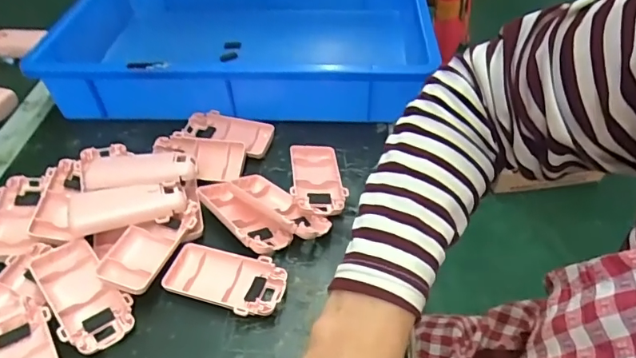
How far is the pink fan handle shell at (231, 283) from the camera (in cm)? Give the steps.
Opposite edges: (174, 259), (283, 296)
Actual size ~ 9.4 cm
Size in pixels = sqrt((283 - 174)**2 + (296 - 259)**2) = 115 px
Focal length ~ 470 px
Depth = focal length * actual size / size in pixels = 470 * 9.4 / 115 = 38.4 cm
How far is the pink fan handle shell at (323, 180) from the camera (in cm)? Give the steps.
Opposite edges: (319, 145), (319, 214)
Actual size ~ 6.8 cm
Size in pixels = 214 - 145 = 69 px
Depth = focal length * actual size / size in pixels = 470 * 6.8 / 69 = 46.3 cm
